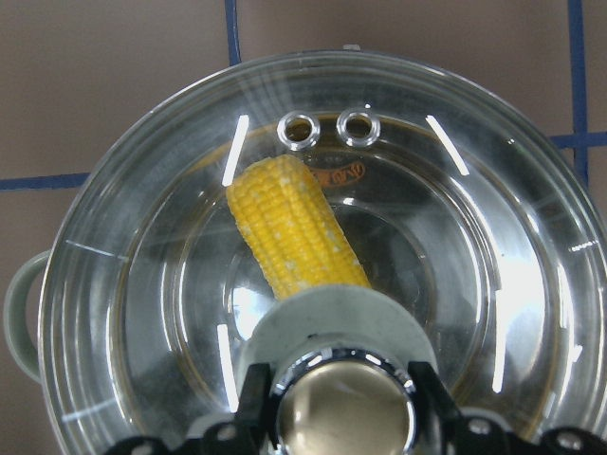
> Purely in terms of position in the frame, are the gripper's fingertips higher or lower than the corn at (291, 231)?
lower
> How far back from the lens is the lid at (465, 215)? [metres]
0.26 m
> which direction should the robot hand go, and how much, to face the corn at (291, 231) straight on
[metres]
0.02 m left, 0.05 m up
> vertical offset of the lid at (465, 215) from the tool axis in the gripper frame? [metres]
0.05 m up
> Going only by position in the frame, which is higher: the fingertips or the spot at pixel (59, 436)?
the fingertips
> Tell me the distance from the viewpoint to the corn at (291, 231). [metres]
0.22 m
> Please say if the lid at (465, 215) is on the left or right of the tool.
right
